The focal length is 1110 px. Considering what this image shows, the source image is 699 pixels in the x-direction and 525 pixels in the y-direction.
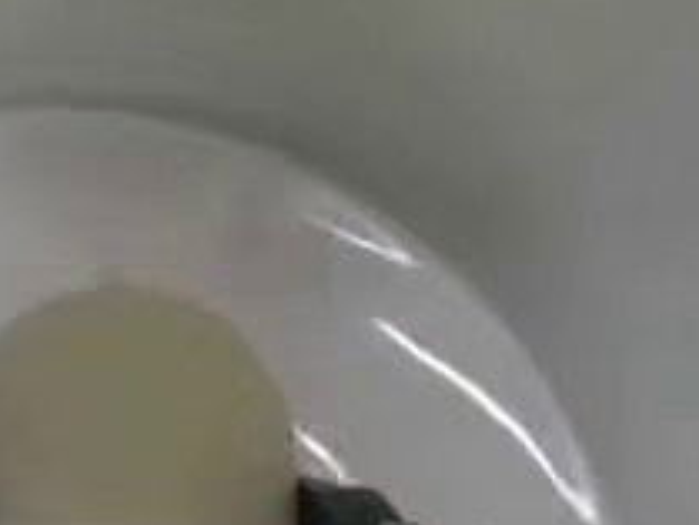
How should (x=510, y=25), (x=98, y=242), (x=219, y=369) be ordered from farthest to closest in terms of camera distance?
1. (x=510, y=25)
2. (x=98, y=242)
3. (x=219, y=369)

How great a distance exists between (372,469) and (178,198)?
0.09 meters

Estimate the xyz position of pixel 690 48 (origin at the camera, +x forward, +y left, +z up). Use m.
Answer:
(0.351, -0.095, 0.062)

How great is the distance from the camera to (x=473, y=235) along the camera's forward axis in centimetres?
32.3

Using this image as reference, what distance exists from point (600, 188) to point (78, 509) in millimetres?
192

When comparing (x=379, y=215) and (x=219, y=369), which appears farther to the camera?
(x=379, y=215)

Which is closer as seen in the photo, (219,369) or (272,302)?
(219,369)

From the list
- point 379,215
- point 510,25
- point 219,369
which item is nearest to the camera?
point 219,369

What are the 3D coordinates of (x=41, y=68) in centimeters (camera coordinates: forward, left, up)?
(28.0, 8.0, 5.1)

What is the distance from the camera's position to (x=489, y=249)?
32.5 centimetres

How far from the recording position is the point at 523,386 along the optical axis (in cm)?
30.1

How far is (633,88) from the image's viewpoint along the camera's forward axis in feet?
1.13

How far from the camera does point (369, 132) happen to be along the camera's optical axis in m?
0.31

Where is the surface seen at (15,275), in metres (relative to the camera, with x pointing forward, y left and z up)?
(0.259, 0.081, -0.003)

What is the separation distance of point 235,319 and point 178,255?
0.02 m

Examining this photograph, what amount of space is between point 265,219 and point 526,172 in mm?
87

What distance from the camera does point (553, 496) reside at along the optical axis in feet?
1.01

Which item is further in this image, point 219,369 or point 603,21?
point 603,21

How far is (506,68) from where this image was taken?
329 mm

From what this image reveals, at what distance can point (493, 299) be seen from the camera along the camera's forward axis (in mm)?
324

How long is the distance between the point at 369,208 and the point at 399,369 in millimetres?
42

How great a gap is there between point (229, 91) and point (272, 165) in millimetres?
33

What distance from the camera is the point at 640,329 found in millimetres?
341
